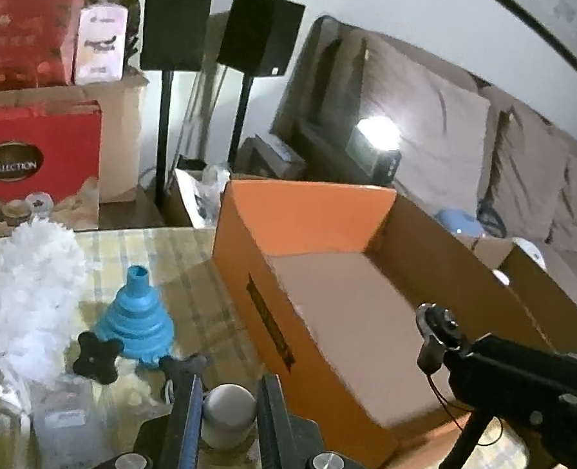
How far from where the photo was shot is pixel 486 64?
1.42 m

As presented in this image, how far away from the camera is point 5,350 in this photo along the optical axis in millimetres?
200

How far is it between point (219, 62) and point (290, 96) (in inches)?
12.43

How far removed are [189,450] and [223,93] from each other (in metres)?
1.18

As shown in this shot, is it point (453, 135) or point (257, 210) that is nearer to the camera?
point (257, 210)

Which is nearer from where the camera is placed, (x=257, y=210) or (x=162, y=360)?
(x=162, y=360)

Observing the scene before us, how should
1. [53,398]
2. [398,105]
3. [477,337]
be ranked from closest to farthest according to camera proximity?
[53,398]
[477,337]
[398,105]

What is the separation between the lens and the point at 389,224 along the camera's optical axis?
52.2 cm

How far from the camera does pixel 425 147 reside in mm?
1109

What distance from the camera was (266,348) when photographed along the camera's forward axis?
314mm

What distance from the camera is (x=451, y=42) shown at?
131.6 cm

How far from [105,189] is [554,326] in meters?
0.88

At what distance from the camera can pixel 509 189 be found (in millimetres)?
1384

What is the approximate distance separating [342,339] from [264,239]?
0.14 m

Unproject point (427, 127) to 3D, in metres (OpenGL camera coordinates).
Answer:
(0.420, 0.323, -1.112)

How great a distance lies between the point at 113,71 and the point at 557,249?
1.88 metres

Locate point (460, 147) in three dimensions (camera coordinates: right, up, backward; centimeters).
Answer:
(56.4, 29.3, -119.3)

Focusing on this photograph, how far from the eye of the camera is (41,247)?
0.943 feet

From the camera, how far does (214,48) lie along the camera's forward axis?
3.507ft

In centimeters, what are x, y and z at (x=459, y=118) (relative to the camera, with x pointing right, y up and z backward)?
(56.5, 38.7, -118.4)

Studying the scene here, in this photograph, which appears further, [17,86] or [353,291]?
[17,86]

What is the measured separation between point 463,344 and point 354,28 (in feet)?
3.91

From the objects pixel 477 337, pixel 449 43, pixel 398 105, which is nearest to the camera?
pixel 477 337
